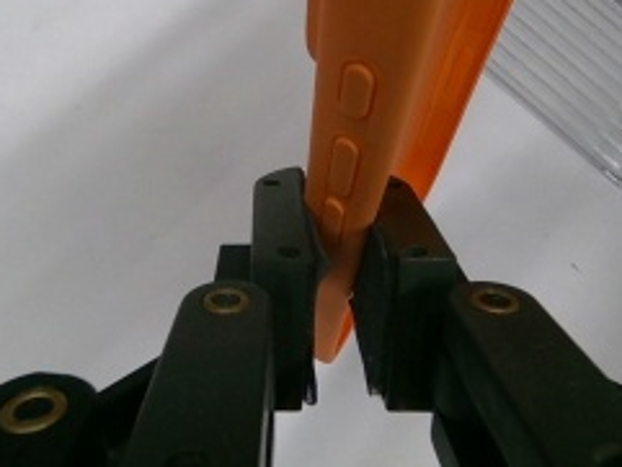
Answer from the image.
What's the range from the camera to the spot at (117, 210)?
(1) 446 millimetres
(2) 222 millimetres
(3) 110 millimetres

2

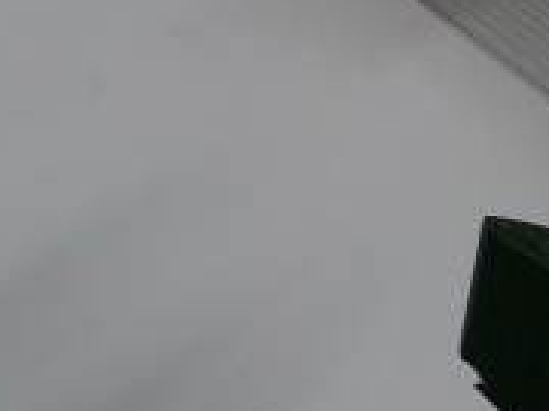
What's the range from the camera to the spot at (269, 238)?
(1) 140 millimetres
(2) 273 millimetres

2

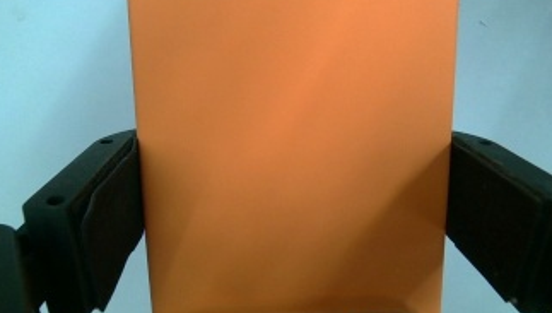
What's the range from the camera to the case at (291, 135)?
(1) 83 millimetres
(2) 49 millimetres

1

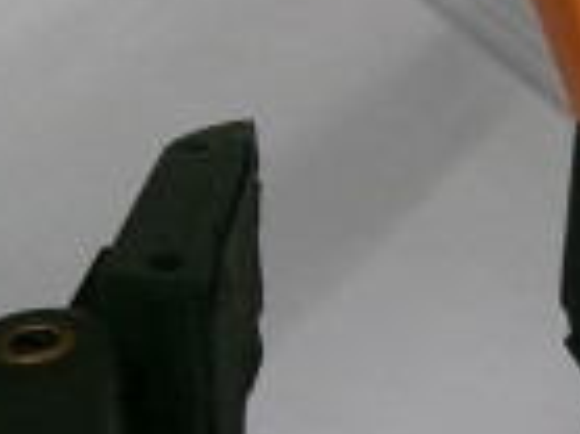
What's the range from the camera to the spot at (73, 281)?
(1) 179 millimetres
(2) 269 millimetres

2

